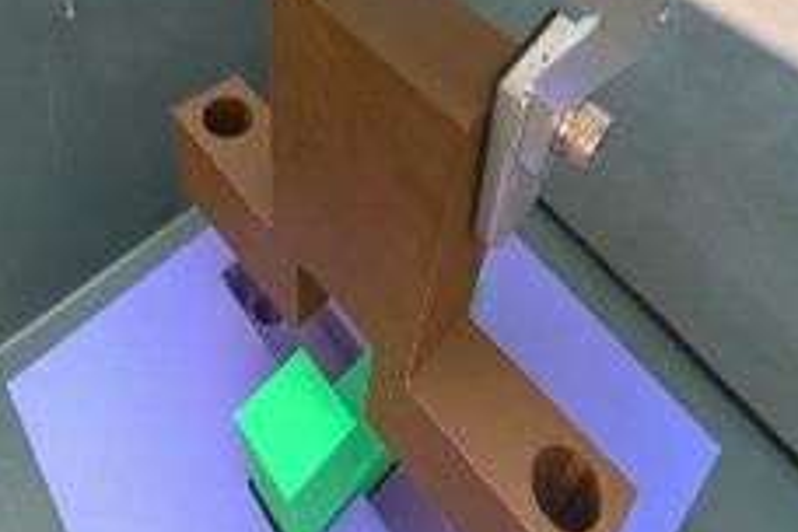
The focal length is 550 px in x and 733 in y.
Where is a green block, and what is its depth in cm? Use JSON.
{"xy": [295, 432], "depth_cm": 18.5}
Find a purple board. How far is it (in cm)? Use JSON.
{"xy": [127, 421], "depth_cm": 23.7}
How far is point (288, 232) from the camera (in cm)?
17.1
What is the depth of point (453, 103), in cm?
10.8
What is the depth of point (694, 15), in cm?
32.5
